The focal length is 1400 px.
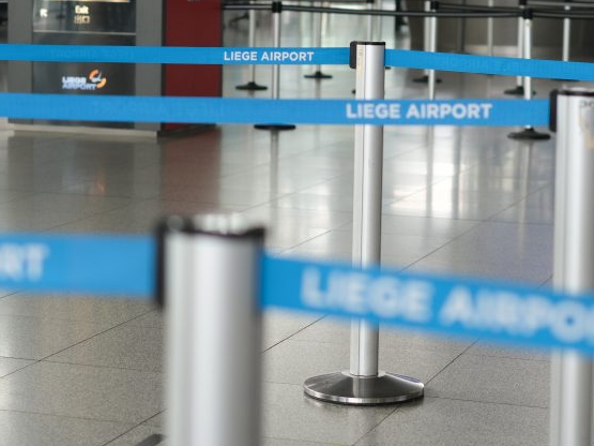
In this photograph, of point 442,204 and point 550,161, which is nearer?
point 442,204

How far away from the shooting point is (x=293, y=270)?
1.92 m

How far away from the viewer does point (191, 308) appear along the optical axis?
186cm

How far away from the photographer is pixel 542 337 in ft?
6.42

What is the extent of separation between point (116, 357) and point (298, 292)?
336 centimetres

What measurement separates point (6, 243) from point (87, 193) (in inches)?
269

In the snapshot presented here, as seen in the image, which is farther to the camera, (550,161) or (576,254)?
(550,161)

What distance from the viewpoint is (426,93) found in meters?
15.7

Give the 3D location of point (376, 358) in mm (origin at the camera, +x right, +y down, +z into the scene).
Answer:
(273, 467, 4851)

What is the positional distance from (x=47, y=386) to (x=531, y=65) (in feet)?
6.66

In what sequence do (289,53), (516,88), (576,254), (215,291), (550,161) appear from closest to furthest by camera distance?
(215,291), (576,254), (289,53), (550,161), (516,88)

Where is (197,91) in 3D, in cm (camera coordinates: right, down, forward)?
(-87, -114, 1224)

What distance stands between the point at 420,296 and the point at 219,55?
13.0ft

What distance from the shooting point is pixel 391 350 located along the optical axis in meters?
5.43

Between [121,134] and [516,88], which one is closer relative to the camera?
[121,134]

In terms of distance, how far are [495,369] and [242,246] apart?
3.46 meters

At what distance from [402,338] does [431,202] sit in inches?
122

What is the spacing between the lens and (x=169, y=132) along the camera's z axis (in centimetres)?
1187

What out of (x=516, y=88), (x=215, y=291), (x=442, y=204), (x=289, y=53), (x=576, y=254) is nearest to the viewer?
(x=215, y=291)

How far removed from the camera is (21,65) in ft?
40.6

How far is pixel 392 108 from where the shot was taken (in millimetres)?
3847

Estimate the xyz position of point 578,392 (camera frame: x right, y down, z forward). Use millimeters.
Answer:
(630, 380, 3136)

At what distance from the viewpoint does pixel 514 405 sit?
15.5 feet
